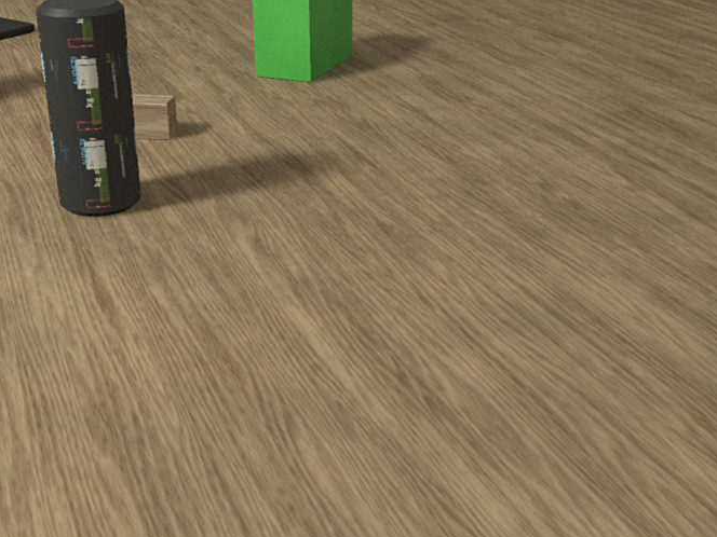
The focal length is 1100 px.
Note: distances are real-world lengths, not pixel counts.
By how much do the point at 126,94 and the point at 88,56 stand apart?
0.125ft

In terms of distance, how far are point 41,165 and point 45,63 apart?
141mm

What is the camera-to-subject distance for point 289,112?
91.5cm

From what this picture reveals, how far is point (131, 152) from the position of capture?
2.314 ft

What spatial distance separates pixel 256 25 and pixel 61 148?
34.8 cm

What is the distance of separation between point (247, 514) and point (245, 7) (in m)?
0.961

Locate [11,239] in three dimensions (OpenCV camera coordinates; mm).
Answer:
(-214, -18, 676)

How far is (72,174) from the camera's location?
0.695 metres

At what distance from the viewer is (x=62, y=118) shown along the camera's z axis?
26.78 inches

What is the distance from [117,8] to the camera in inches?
26.29

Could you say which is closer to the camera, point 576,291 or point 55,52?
point 576,291

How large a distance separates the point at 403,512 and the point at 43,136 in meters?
0.539

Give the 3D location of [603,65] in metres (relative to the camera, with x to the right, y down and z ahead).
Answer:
(0.235, -0.196, 1.053)

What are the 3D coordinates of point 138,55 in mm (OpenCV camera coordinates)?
(-219, -212, 1089)

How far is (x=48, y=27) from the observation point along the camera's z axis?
658mm

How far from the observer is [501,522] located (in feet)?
1.404

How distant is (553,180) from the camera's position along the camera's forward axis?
2.521ft

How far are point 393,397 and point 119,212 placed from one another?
28.4 cm

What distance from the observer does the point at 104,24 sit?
2.163 feet
